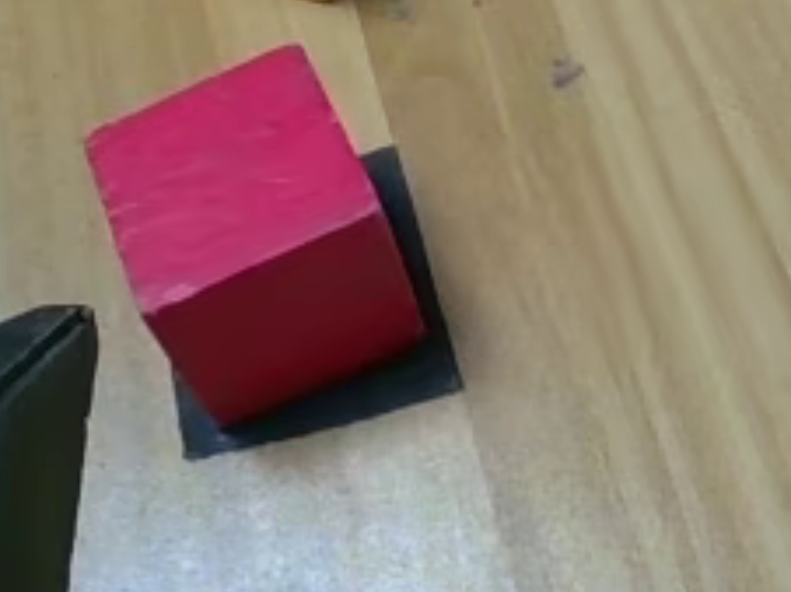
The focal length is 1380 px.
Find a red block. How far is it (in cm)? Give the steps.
Location: (271, 285)
Endpoints: (184, 93), (320, 385)
Size in pixels = √((320 − 184)² + (385 − 93)²) = 322 px
Real size ≈ 5.5 cm
Depth = focal length × real size ÷ size in pixels = 1380 × 5.5 ÷ 322 = 23.6 cm
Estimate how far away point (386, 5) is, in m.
0.29
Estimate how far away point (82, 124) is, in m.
0.29
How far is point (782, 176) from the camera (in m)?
0.24
